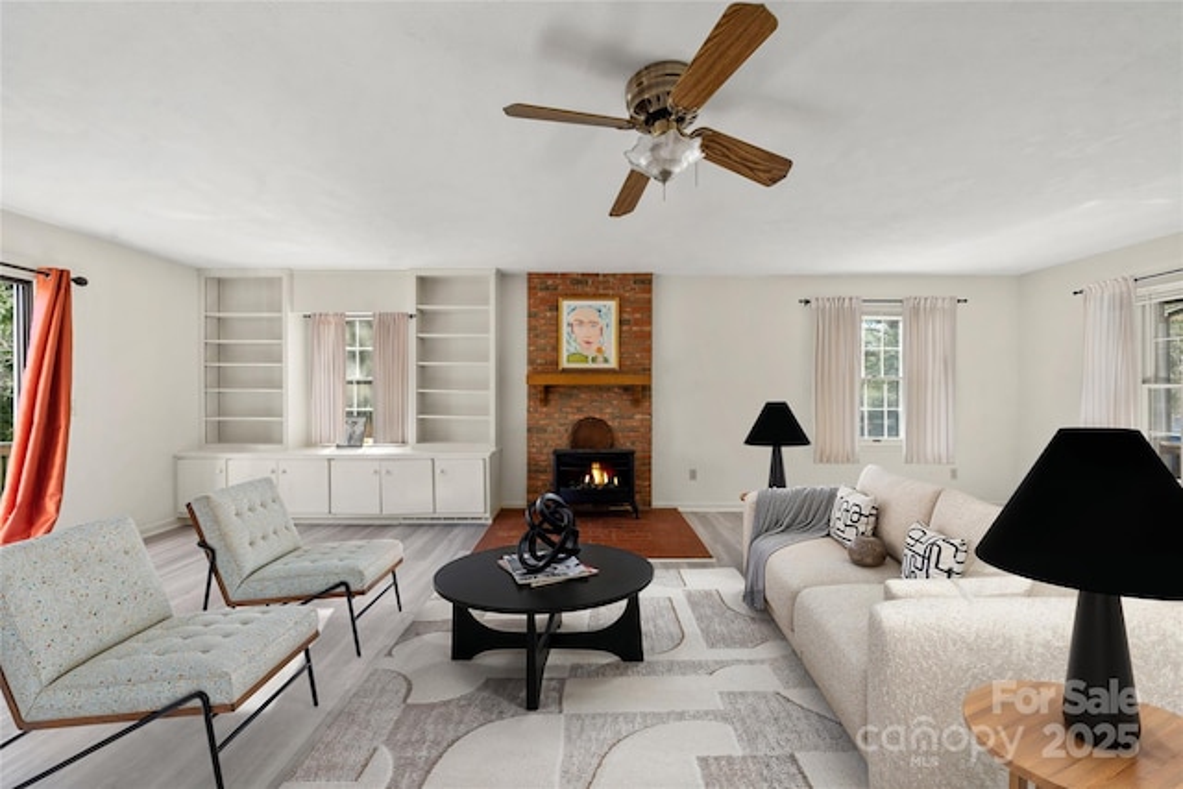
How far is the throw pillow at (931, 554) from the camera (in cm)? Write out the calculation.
Opposite edges: (902, 550), (968, 550)
Actual size ≈ 26.9 cm
Apparent size = 968 - 902 = 66 px
Focal length ≈ 570 px
Distance from the camera = focal length · actual size / apparent size = 570 · 26.9 / 66 = 232.3 cm
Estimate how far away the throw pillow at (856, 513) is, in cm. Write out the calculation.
Opposite edges: (848, 487), (848, 548)
Actual size ≈ 33.6 cm
Apparent size = 548 - 487 = 61 px
Distance from the camera = focal length · actual size / apparent size = 570 · 33.6 / 61 = 314.0 cm
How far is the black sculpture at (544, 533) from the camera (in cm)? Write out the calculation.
Opposite edges: (543, 493), (543, 571)
Actual size ≈ 37.6 cm
Apparent size = 571 - 493 = 78 px
Distance from the camera = focal length · actual size / apparent size = 570 · 37.6 / 78 = 274.8 cm
